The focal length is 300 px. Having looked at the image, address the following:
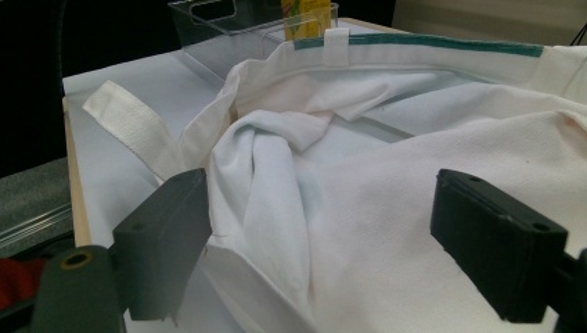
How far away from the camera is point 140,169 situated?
0.912ft

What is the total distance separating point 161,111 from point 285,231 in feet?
0.915

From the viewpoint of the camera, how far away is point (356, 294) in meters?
0.141

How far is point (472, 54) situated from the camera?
0.775ft

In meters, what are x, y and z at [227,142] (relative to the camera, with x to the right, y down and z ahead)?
(-0.045, -0.017, 0.208)

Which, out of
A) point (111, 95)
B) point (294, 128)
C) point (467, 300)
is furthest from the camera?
point (294, 128)

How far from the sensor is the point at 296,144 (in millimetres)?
262

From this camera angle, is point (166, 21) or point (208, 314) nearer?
point (208, 314)

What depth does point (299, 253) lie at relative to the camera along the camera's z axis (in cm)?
14.6

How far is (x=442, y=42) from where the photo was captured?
247 millimetres

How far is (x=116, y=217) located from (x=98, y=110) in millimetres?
102

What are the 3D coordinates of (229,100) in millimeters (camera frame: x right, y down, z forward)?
(-48, -51, 229)

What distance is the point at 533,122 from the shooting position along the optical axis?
0.491ft

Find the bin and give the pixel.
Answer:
[229,27]

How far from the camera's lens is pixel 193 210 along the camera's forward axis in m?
0.082

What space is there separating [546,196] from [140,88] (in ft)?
1.494

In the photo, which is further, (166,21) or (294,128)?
(166,21)

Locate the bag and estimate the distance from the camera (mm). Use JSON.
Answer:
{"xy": [359, 208], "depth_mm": 155}

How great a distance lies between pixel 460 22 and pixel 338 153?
1.383 meters
